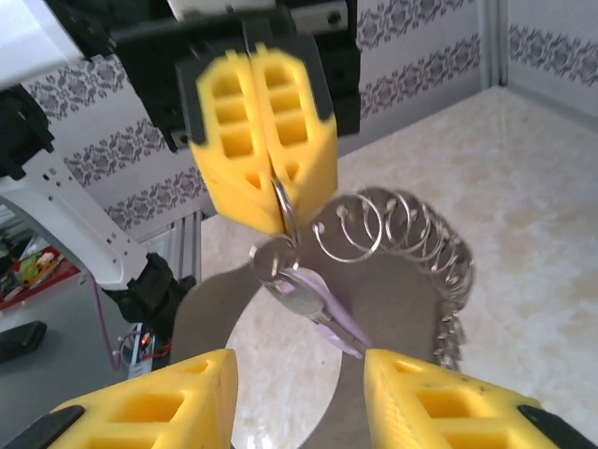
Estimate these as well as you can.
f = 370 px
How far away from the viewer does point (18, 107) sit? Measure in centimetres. 36.8 centimetres
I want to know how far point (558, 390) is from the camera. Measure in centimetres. 35.8 centimetres
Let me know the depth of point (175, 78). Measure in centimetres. 15.6 centimetres
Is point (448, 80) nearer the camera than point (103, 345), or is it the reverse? Point (103, 345)
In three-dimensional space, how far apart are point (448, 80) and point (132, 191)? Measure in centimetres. 73.5 centimetres
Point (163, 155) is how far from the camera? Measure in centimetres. 76.9 centimetres
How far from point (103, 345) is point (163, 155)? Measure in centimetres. 38.6 centimetres
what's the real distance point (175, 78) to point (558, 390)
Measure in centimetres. 43.1 centimetres
